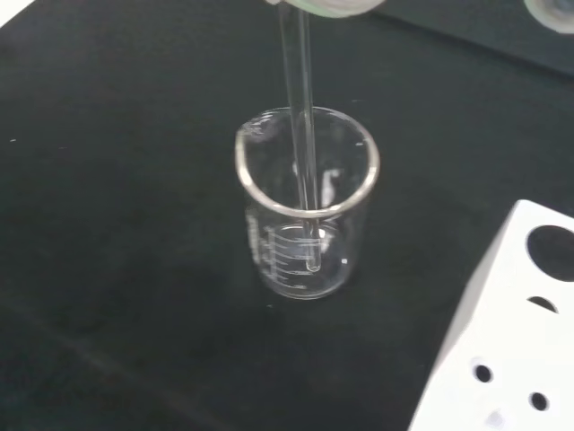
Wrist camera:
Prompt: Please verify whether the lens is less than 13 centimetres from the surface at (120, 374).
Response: no

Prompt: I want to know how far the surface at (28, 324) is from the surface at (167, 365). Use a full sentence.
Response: The 3D distance between the surface at (28, 324) and the surface at (167, 365) comes to 8.6 centimetres.

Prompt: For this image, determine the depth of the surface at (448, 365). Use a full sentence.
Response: The z-distance from the camera to the surface at (448, 365) is 27.5 centimetres.

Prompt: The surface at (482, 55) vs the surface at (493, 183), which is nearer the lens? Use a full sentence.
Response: In the comparison between the surface at (482, 55) and the surface at (493, 183), the closer to the camera is the surface at (493, 183).

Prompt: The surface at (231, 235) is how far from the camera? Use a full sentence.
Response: Measured from the camera, the surface at (231, 235) is 35.3 centimetres away.

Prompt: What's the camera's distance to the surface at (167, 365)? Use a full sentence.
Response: Measured from the camera, the surface at (167, 365) is 30.6 centimetres away.

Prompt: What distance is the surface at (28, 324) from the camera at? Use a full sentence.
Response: From where the picture was taken, the surface at (28, 324) is about 31.8 centimetres away.

